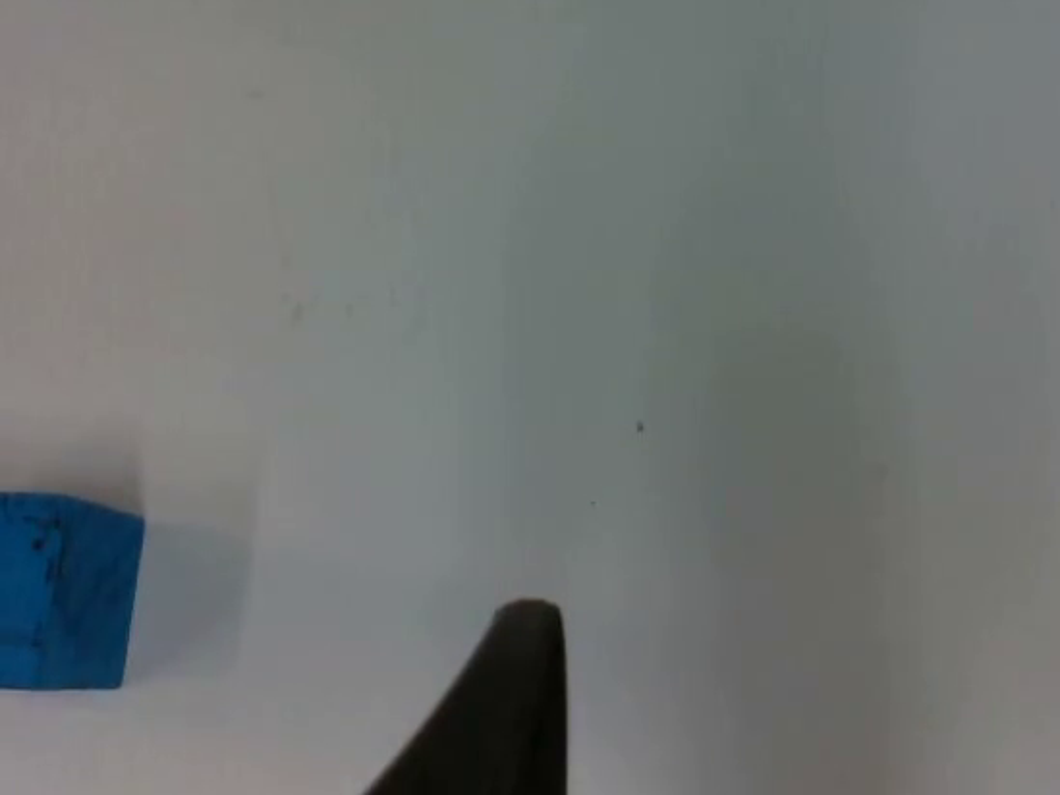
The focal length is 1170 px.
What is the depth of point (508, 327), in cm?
36.8
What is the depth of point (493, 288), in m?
0.372
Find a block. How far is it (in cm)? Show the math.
Pixel: (70, 591)
Edges: (72, 496), (72, 687)
Span in pixels = 687 - 496 = 191 px
True span ≈ 5.1 cm
Depth = focal length * true span / span in pixels = 1170 * 5.1 / 191 = 31.2 cm
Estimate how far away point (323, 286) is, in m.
0.373
